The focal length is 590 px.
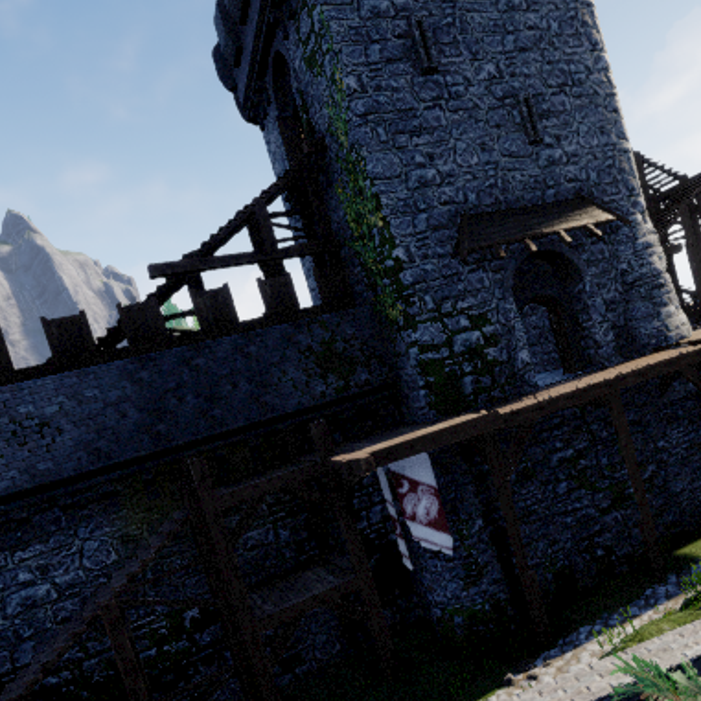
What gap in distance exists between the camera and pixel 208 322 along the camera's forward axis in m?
18.3

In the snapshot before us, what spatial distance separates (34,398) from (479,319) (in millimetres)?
12220

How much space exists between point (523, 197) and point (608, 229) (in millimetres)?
3332

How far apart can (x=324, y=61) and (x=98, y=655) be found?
17.6 meters

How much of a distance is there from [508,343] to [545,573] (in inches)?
274

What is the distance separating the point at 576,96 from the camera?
65.3 ft

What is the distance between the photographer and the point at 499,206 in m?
18.5

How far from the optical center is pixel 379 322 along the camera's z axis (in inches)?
756

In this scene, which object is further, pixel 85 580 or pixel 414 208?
pixel 414 208

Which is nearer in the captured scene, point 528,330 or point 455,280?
point 455,280

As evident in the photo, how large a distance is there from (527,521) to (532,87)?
45.0ft

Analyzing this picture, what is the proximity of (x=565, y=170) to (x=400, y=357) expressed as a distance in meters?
8.25

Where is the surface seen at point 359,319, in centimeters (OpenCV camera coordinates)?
(38, -91, 1899)

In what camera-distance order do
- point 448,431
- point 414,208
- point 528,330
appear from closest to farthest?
point 448,431
point 414,208
point 528,330

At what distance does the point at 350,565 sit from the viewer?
1544 centimetres

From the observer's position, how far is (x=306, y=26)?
19.0m

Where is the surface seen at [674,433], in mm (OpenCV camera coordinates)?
(10768, 2749, 18379)

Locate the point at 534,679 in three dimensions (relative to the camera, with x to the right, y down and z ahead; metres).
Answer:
(4.12, 7.36, 12.06)

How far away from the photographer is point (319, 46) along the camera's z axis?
18469mm

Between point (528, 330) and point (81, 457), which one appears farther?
point (528, 330)

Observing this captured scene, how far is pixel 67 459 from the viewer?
15.5 meters

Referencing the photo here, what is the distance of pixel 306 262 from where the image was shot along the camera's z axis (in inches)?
1013

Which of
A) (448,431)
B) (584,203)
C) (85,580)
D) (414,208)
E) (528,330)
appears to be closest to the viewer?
(448,431)
